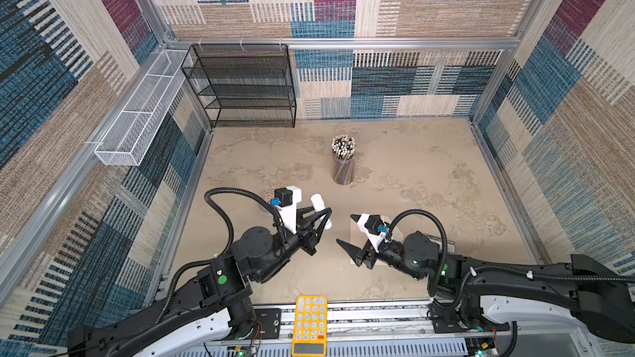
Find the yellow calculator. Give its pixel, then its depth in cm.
(311, 312), 75.6 cm
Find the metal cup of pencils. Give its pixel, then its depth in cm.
(343, 146), 89.0 cm
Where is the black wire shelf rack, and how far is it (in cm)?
(234, 85), 111.1 cm
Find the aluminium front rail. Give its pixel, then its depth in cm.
(356, 325), 75.1 cm
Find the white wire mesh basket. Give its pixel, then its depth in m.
(125, 142), 0.713 m
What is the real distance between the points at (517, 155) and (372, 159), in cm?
51.6
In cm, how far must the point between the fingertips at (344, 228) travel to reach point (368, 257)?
10.7
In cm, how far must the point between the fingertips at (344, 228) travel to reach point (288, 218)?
19.8
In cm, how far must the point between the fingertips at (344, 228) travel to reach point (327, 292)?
23.6
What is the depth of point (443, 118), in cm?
125.8
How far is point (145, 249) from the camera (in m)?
0.845
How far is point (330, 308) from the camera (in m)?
0.783
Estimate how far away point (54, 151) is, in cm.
57.6
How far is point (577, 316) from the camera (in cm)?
48.1
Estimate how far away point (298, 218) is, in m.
0.600
